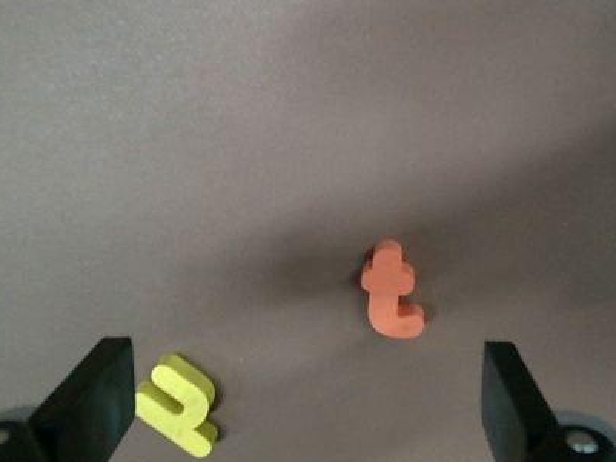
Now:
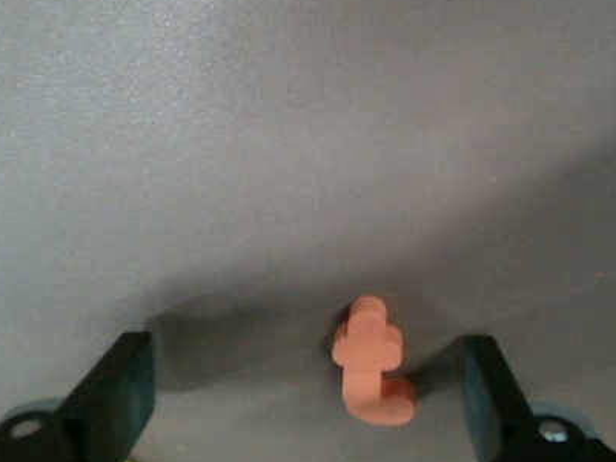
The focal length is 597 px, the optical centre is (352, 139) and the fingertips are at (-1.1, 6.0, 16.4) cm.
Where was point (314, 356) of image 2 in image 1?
[346, 283]
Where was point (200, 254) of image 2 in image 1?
[259, 206]
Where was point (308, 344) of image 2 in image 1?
[341, 274]
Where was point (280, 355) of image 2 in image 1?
[319, 283]
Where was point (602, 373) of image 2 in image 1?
[573, 306]
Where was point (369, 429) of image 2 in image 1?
[388, 339]
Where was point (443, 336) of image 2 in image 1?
[447, 271]
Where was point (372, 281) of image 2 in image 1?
[392, 228]
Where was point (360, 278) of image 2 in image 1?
[382, 225]
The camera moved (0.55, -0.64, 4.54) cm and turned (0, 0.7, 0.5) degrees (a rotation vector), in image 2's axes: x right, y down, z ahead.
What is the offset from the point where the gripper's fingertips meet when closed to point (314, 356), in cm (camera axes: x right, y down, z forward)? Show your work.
Match in image 1: (346, 283)
Lens distortion: small
Without the rotation = (346, 283) rotated by (0, -0.7, -0.5) degrees = (340, 283)
Shift in y = 283 - 356 = -73 px
Pixels from centre = 283 - 139 = 144 px
Depth = (focal length * move down - pixels from centre * move ahead) / shift = (597 * (-0.64) - 144 * 4.54) / (-73) = (-382.08 - 653.76) / (-73) = -1035.84 / (-73) = 14.2 cm
Right of the camera = (x - centre x) * depth / focal length = (314 - 352) * 14.2 / 597 = -0.9 cm
Down from the camera = (y - centre y) * depth / focal length = (356 - 139) * 14.2 / 597 = 5.2 cm
Offset = (right, down, depth) - fingertips = (-0.9, 5.2, 14.2) - (-1.1, 6.0, 16.4) = (0.2, -0.8, -2.2) cm
Between the fingers? maybe
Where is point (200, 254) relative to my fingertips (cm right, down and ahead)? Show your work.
Match in image 1: (259, 206)
Lens distortion: small
Without the rotation = (259, 206) rotated by (0, -0.7, -0.5) degrees = (252, 207)
Shift in x = 252 - 200 = 52 px
Pixels from centre = 252 - 352 = -100 px
Depth = (focal length * move right - pixels from centre * move ahead) / shift = (597 * 0.55 - (-100) * 4.54) / 52 = (328.35 - (-454)) / 52 = 782.35 / 52 = 15.0 cm
Right of the camera = (x - centre x) * depth / focal length = (200 - 352) * 15.0 / 597 = -3.8 cm
Down from the camera = (y - centre y) * depth / focal length = (254 - 139) * 15.0 / 597 = 2.9 cm
Offset = (right, down, depth) - fingertips = (-3.8, 2.9, 15.0) - (-1.1, 6.0, 16.4) = (-2.7, -3.1, -1.4) cm
Between the fingers? no
